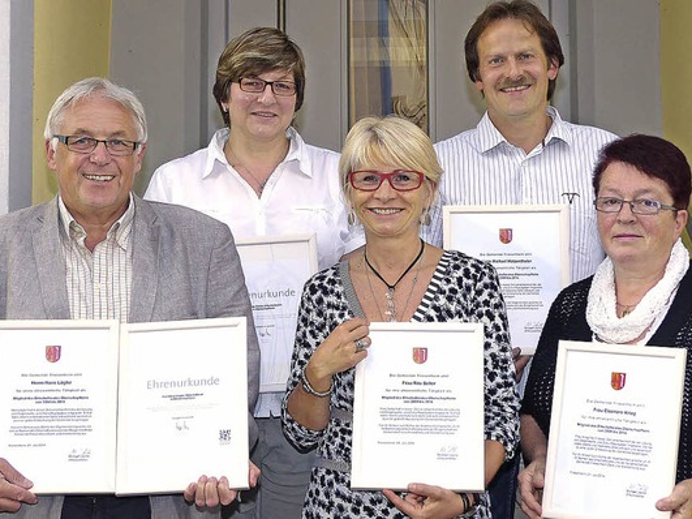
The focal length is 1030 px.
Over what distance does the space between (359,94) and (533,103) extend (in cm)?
202

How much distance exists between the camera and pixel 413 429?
8.86ft

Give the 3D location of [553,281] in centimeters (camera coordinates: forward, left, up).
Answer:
(330, -67, -7)

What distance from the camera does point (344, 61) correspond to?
18.4 ft

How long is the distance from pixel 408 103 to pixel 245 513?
2779 mm

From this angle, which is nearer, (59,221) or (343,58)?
(59,221)

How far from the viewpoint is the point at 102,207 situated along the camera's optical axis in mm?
2965

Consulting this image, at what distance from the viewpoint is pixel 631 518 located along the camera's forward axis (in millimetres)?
2573

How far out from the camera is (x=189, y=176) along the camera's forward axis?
3797 millimetres

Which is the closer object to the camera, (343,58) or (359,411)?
(359,411)

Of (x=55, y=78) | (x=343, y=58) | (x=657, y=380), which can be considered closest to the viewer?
(x=657, y=380)

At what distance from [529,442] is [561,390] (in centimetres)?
36

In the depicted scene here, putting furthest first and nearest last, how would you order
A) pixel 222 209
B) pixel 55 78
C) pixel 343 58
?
pixel 343 58 → pixel 55 78 → pixel 222 209

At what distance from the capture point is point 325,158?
3.87 m

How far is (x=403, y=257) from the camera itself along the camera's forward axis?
2.98 metres

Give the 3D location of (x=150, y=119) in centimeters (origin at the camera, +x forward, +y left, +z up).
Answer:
(555, 105, 76)

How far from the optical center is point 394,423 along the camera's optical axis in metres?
2.71

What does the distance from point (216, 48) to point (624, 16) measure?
2.22 m

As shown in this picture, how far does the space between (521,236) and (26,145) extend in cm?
201

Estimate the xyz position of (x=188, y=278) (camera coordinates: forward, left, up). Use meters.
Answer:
(3.01, 0.46, -0.06)

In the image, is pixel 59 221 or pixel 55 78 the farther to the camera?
pixel 55 78

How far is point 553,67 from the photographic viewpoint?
3871 mm

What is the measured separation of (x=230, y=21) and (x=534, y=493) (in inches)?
142
